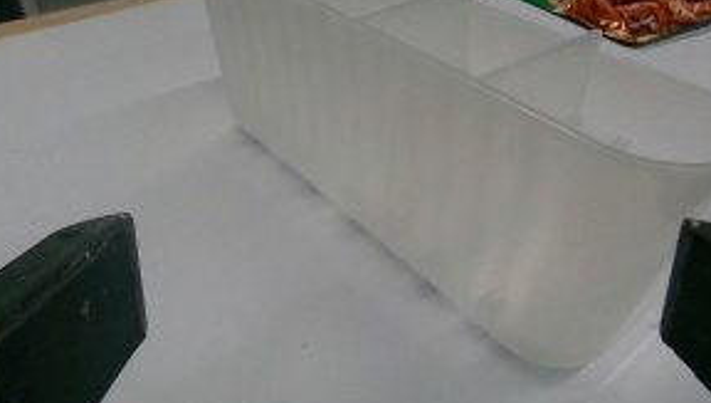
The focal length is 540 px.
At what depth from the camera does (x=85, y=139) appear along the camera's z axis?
28.0cm

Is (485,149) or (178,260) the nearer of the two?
(485,149)

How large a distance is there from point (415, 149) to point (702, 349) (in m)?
0.104

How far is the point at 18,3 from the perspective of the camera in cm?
143.1

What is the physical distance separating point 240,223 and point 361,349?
8.2 cm

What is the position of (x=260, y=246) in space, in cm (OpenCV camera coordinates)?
(-4.0, 1.9, 22.5)

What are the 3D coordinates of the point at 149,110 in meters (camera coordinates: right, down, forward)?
(-0.118, -0.052, 0.305)

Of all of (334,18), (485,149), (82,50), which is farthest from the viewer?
(82,50)

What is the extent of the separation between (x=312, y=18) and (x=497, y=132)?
0.080m

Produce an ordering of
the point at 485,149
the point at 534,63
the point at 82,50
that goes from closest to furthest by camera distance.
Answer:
the point at 485,149 → the point at 534,63 → the point at 82,50

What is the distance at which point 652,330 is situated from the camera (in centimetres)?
19.6

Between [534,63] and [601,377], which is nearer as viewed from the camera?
[601,377]

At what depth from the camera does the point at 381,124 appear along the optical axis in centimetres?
18.1

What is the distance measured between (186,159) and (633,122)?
215mm

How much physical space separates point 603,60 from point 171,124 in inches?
8.73

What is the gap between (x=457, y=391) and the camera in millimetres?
175

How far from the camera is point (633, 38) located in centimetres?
39.4

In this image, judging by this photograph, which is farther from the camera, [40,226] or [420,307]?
[40,226]

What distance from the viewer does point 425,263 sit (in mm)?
200

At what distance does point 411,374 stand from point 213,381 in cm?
6.6

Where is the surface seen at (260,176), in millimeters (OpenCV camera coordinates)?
(-46, -12, 261)

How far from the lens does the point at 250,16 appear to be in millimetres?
218

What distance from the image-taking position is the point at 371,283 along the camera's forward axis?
21.0cm
